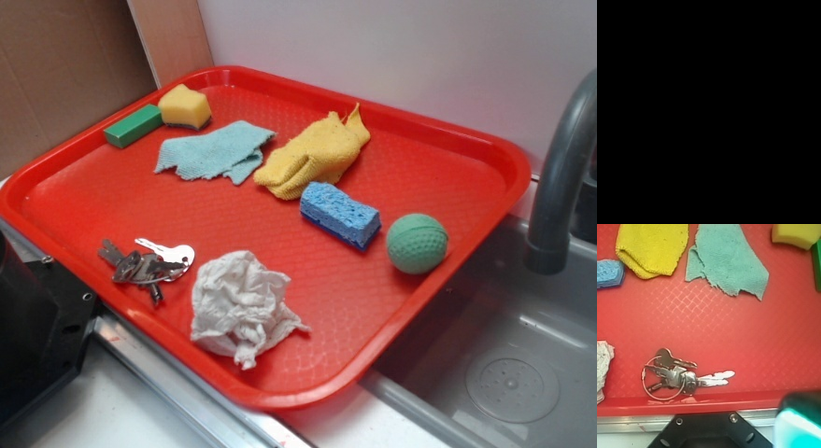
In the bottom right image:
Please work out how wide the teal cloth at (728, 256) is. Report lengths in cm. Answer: The teal cloth at (728, 256): about 8.9cm.
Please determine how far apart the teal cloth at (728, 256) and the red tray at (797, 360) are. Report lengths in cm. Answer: ~14.5cm
